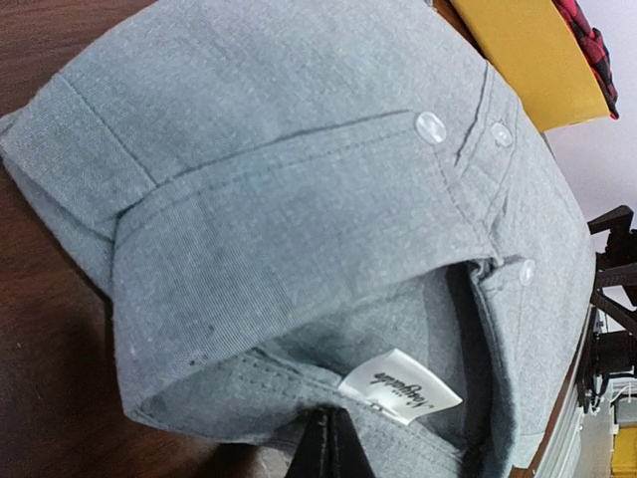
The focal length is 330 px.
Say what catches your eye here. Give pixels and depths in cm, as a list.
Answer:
- white label [400,388]: 9.3 cm

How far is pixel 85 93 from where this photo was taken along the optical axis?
0.199 ft

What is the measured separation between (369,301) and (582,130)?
59.7 centimetres

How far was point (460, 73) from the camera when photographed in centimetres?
12.3

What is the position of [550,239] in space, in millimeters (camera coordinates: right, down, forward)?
(115, -5, 146)

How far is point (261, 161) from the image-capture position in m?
0.08

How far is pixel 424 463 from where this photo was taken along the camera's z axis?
0.10 metres

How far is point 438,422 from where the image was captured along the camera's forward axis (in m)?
0.11

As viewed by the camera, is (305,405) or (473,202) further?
(473,202)

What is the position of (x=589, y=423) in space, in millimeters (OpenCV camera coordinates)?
(399, 265, 353)

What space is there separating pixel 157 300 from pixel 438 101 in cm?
11.2

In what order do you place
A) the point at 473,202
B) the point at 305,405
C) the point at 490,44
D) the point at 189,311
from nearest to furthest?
the point at 189,311, the point at 305,405, the point at 473,202, the point at 490,44

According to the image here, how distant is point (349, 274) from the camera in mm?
69

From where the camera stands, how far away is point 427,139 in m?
0.10

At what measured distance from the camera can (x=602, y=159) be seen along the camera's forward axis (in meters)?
0.44

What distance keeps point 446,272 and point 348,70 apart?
7.3 centimetres

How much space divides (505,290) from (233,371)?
97mm

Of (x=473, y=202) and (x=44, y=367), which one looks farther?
(x=473, y=202)
